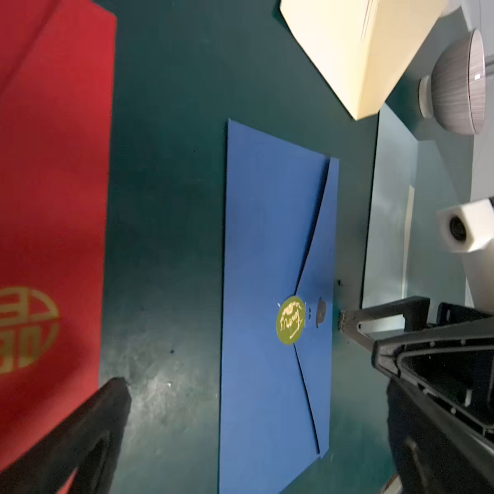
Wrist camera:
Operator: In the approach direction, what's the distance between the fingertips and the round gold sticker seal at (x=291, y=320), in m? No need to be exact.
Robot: 0.08 m.
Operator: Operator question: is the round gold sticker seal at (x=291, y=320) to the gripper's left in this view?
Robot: No.
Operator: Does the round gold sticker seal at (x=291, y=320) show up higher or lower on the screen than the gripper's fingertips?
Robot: Higher.
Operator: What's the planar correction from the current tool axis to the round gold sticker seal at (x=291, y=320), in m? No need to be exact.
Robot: Right 0.02 m; down 0.04 m.
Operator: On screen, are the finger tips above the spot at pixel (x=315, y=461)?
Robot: Yes.
